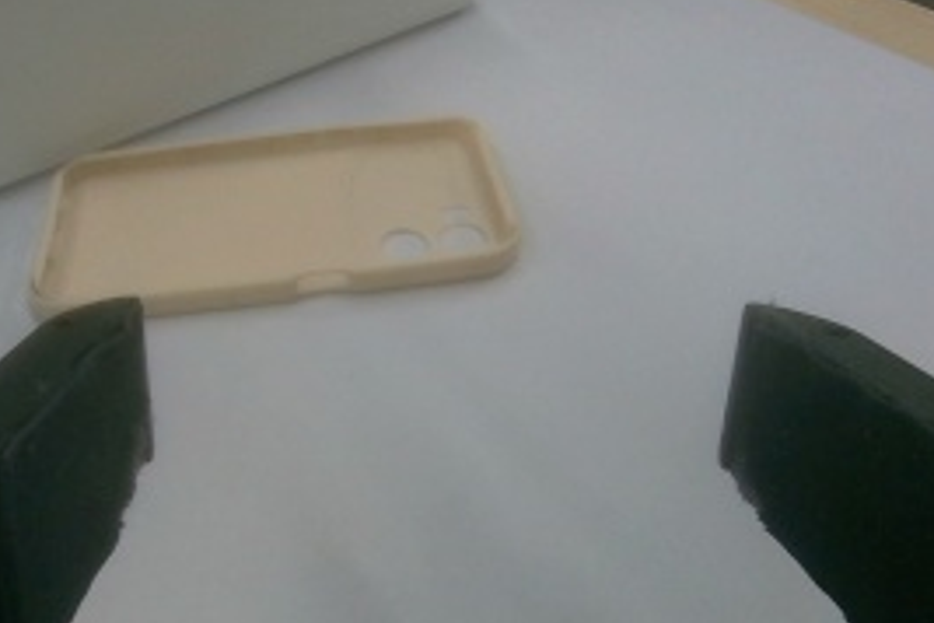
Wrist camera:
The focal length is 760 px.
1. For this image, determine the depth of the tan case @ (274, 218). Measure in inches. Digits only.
11.1
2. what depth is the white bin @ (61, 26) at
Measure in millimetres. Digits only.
269
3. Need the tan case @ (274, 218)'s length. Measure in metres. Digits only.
0.172
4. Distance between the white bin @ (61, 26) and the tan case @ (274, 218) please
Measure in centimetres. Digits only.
10.1
